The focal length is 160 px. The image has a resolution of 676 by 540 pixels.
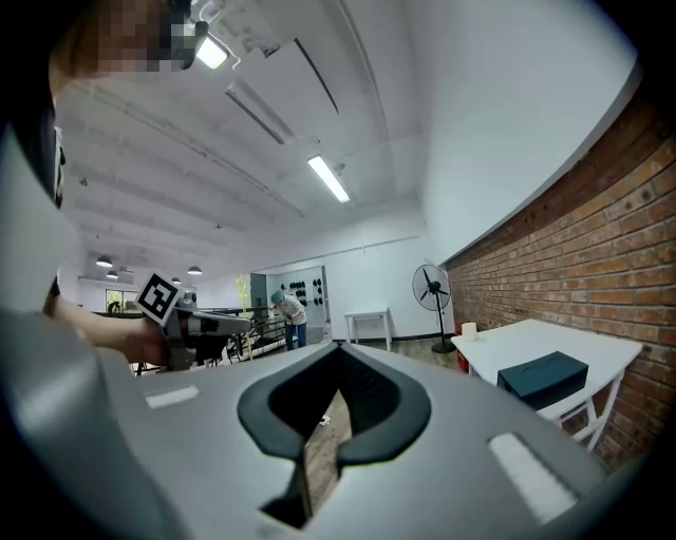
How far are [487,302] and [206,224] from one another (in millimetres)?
6213

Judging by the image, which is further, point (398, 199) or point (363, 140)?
point (398, 199)

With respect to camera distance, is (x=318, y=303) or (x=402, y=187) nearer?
(x=402, y=187)

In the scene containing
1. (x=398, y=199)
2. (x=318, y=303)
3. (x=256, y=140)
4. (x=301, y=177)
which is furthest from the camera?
(x=318, y=303)

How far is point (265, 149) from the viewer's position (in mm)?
2048

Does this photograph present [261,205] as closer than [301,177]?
No

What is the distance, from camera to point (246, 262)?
16.432ft

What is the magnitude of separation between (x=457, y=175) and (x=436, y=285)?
1717 millimetres

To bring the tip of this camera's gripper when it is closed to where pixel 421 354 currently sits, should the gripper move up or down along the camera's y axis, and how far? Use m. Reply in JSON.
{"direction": "down", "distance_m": 1.357}

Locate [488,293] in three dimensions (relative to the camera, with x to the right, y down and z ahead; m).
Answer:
(1.474, 0.267, 1.238)

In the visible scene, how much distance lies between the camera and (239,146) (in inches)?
73.17

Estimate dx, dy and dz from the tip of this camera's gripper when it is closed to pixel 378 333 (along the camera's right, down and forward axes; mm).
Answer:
(816, 1370, 3078)

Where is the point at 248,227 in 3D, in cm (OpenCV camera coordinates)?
(-295.5, -128.2, 463.9)

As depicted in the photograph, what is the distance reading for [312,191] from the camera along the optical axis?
3.321 m

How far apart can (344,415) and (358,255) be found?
2.927 m

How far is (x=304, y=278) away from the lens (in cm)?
579.5

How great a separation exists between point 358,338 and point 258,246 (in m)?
4.126

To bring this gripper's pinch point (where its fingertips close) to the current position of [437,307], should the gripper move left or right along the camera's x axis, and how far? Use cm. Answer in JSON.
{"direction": "right", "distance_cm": 159.0}

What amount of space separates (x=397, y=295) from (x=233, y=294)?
5.334 meters

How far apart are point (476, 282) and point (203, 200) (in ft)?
17.202

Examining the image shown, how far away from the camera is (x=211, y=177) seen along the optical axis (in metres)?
2.335

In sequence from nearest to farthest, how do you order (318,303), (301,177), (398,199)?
(301,177), (398,199), (318,303)

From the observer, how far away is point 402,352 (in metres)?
2.435

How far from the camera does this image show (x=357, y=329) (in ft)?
11.029

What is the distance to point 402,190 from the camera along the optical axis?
122.67 inches

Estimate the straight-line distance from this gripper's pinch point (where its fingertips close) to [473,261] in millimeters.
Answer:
2074

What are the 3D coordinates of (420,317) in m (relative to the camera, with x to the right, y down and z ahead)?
(1.612, 1.026, 2.917)
